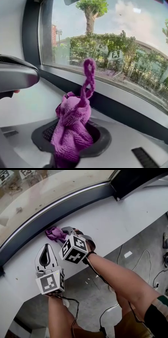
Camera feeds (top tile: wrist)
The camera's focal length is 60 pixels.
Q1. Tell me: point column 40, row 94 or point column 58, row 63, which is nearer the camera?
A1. Point column 40, row 94.

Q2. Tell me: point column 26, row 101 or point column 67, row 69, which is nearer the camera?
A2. Point column 26, row 101.

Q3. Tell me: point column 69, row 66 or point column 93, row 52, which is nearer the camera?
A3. Point column 93, row 52.

